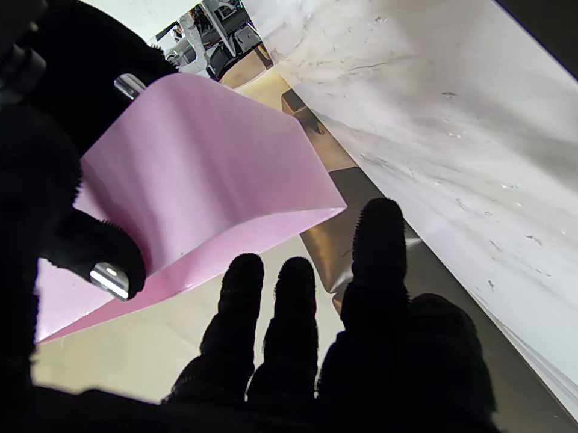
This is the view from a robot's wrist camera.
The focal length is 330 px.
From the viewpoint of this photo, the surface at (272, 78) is 95.3 cm away.
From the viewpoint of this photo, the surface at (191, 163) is 11.2 cm away.
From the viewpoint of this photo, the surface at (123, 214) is 11.8 cm away.
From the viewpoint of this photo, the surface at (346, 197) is 65.9 cm away.
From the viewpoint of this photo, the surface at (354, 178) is 67.8 cm away.
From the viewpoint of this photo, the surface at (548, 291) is 27.3 cm away.
